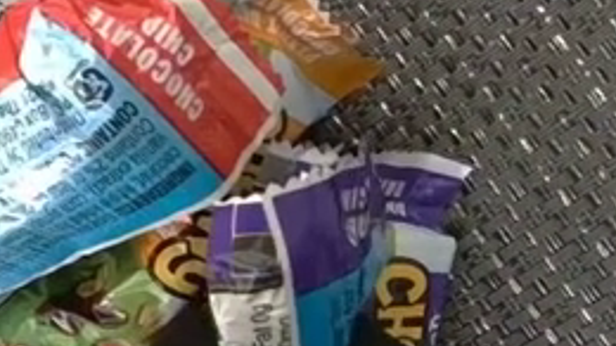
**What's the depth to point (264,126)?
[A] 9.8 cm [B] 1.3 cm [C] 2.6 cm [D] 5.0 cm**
A

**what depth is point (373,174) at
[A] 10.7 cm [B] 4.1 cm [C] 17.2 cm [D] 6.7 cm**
A

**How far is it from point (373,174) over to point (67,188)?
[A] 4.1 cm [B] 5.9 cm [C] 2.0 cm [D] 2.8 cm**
A

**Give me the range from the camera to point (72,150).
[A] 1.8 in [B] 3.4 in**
B

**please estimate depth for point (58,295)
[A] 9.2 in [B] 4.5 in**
B

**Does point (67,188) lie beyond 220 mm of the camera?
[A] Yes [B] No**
B

